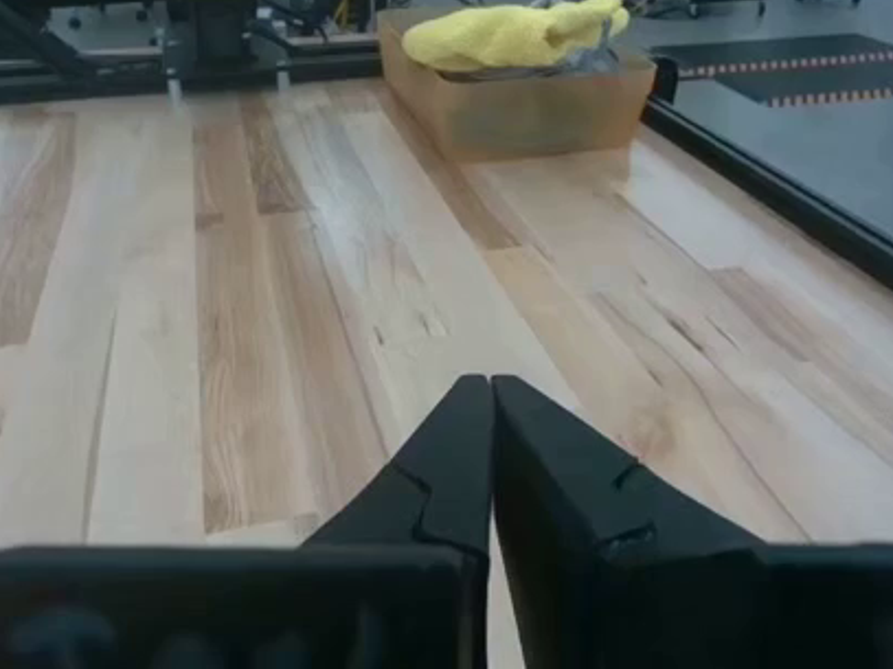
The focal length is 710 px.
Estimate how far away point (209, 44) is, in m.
0.704
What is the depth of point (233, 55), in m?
0.716
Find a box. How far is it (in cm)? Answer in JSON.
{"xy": [540, 117], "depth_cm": 56.5}
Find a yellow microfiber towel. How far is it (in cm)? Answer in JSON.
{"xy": [501, 36], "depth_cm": 53.7}
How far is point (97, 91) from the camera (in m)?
0.697
